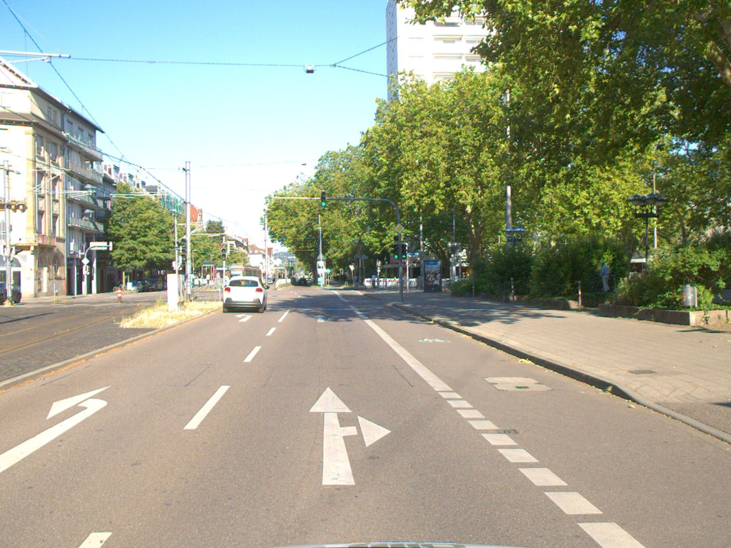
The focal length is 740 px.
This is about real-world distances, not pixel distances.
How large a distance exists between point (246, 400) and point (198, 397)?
0.78m

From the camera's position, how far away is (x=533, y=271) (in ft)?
98.8

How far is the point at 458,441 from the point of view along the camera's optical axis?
7358 mm

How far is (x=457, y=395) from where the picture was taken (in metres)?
10.2

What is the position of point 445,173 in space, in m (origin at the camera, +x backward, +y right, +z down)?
(-61.47, 6.68, -8.01)

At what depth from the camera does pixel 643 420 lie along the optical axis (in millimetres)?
8558

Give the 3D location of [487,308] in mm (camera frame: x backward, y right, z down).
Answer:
(-32462, 5369, 1447)

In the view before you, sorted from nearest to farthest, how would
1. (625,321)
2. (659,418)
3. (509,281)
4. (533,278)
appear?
1. (659,418)
2. (625,321)
3. (533,278)
4. (509,281)

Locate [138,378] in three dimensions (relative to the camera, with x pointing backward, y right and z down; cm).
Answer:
(-1165, -358, 158)

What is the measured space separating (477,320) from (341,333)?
19.0ft

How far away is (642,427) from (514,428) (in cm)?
145

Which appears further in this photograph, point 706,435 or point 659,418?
point 659,418

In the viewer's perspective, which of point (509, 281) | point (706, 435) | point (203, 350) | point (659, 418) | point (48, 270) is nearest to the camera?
point (706, 435)

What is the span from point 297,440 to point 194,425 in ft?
4.46

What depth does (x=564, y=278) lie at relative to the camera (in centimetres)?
2873

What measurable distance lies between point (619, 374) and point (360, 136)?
172 ft

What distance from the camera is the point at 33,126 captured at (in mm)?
67501

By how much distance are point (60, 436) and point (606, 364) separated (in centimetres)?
896

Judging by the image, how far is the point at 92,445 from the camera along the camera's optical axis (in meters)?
6.94

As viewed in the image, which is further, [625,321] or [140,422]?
[625,321]

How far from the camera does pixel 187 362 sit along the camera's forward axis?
45.7 feet

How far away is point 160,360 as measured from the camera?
14.1 m

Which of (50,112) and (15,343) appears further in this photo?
(50,112)
